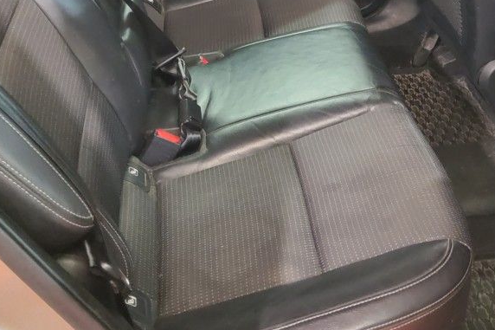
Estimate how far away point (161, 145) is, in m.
1.194
